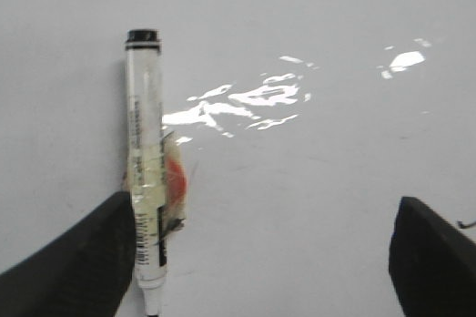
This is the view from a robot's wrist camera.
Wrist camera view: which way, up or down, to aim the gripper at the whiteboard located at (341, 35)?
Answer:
Go up.
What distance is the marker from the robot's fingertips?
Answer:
About 3.7 inches.
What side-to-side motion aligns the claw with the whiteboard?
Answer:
For the whiteboard: 1.7 inches to the right.
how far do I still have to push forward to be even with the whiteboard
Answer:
Looks like 5.7 inches.
